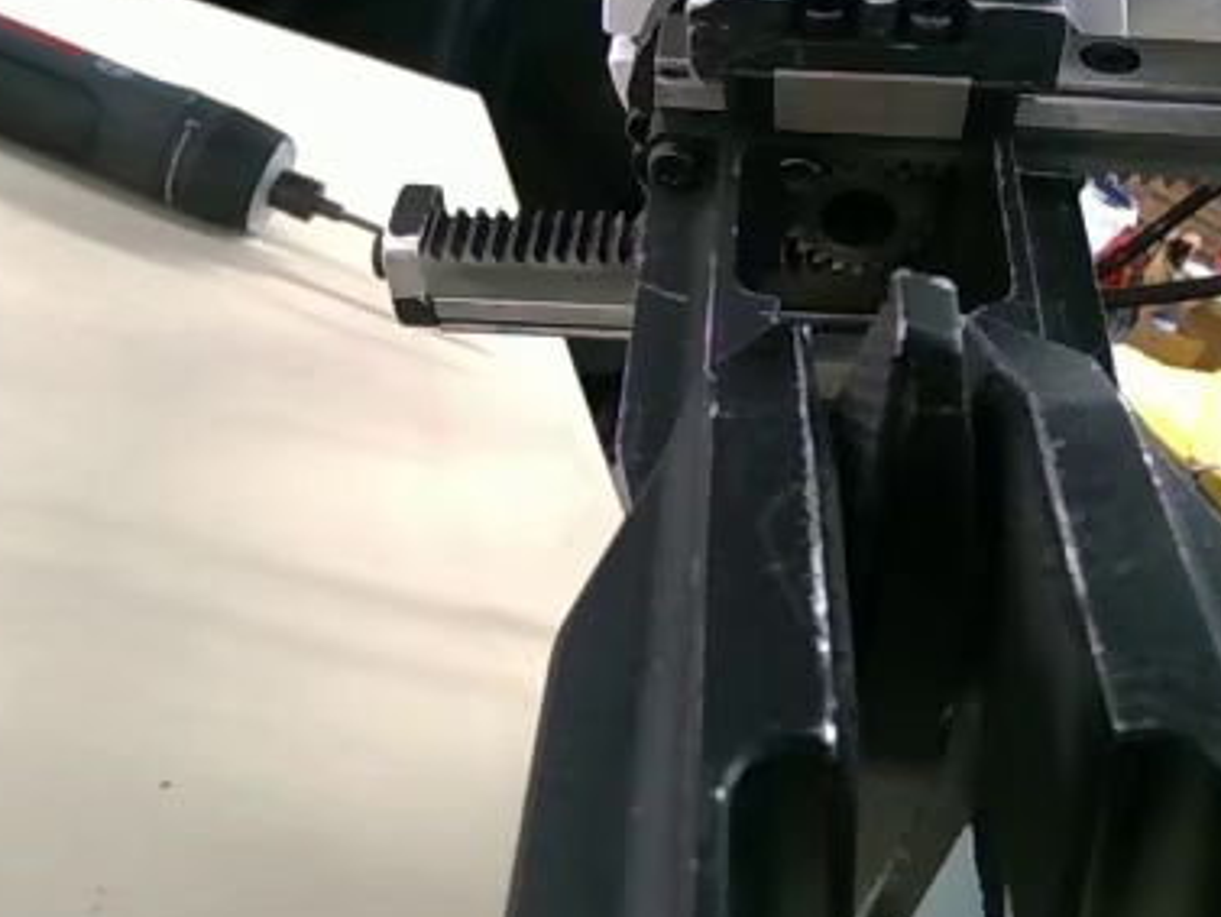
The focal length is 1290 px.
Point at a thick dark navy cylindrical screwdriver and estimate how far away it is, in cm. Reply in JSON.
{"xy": [157, 140], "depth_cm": 43.2}
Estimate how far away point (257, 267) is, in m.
0.43
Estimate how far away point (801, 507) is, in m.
0.07
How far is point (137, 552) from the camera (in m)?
0.30
